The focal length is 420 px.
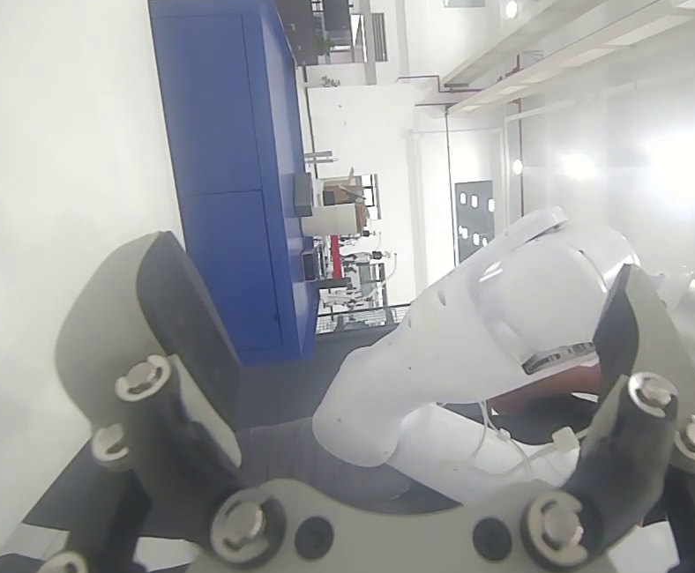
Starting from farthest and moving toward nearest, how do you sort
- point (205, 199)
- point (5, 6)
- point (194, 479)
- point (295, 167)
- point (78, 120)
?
1. point (295, 167)
2. point (205, 199)
3. point (78, 120)
4. point (5, 6)
5. point (194, 479)

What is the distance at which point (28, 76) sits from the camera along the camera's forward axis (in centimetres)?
34.6

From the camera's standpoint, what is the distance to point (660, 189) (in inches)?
176.58

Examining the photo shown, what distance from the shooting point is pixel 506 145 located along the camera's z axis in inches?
289.85

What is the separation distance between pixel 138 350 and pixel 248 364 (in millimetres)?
732

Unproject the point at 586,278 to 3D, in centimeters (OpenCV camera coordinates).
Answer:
(14.6, -0.4, 24.2)

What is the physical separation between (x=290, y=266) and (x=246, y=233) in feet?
0.325

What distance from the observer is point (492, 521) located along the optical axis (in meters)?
0.062

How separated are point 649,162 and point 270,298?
222.07 inches

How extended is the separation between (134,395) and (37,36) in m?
0.421

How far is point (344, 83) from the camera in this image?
6958 millimetres

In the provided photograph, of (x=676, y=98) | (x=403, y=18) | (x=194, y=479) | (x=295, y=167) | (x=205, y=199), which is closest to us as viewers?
(x=194, y=479)

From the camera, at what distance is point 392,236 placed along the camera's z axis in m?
7.773

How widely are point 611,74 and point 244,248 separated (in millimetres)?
6427

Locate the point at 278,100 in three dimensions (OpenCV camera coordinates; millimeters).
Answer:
(-130, -346, 782)

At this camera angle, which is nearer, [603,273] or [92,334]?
[92,334]

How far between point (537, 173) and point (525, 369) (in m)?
7.400

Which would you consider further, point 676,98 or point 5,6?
point 676,98

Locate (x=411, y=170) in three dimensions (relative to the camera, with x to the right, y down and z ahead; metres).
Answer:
(1.159, -2.117, 7.530)

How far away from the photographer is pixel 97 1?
0.447 m

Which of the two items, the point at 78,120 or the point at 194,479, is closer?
the point at 194,479

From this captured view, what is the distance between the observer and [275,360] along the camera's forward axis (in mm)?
801

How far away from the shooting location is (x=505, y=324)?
0.974 ft
